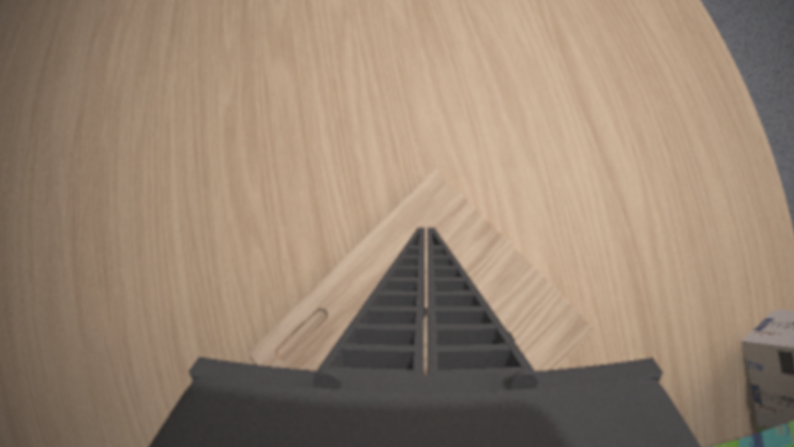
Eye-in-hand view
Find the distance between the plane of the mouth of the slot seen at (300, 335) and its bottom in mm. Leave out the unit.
5
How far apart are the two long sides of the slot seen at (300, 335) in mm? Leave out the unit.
8
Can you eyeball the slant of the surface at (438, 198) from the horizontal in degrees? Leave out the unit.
0
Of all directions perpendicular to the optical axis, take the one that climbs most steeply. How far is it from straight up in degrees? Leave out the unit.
80
